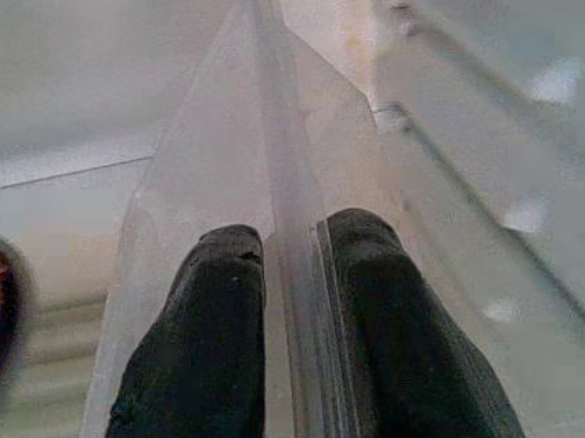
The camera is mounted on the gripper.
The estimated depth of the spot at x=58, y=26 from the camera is 11.0 inches.
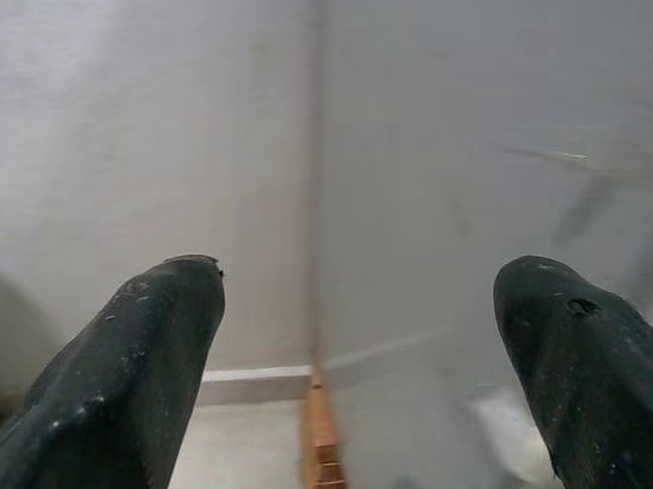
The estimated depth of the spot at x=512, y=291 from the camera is 3.7 inches.
